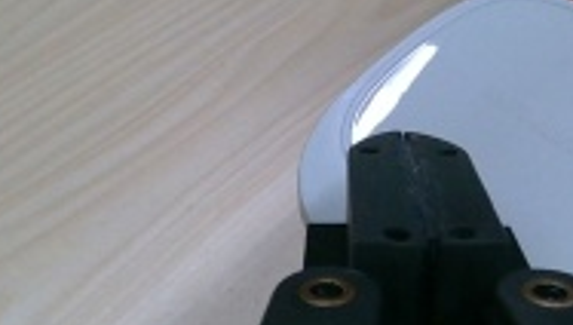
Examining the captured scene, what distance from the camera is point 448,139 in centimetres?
12.0

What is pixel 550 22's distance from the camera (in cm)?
13.6

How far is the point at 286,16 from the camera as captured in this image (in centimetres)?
32.1

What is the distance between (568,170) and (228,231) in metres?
0.157

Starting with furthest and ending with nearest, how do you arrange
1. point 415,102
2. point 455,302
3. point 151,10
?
point 151,10, point 415,102, point 455,302

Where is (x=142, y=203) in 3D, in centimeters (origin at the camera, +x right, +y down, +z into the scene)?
(-5.3, 1.6, 25.8)

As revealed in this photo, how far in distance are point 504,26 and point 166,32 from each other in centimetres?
20.6

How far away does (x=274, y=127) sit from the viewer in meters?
0.280

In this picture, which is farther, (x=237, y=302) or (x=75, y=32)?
(x=75, y=32)

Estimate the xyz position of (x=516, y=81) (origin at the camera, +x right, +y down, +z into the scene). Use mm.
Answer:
(45, -16, 126)

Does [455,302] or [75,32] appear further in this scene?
[75,32]

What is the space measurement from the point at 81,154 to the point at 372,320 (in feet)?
0.732

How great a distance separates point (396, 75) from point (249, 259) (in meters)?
0.128

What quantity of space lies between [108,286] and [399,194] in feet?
0.551

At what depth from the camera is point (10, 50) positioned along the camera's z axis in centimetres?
30.8

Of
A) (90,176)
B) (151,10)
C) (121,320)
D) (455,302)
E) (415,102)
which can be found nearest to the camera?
(455,302)

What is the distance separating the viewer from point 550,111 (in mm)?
120

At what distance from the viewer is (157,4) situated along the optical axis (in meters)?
0.327

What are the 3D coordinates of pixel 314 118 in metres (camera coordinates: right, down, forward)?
(0.012, -0.019, 0.283)

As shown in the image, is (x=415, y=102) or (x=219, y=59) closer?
(x=415, y=102)

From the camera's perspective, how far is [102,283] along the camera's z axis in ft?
0.780

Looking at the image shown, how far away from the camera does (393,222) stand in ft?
0.281

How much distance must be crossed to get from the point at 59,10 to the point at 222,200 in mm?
133
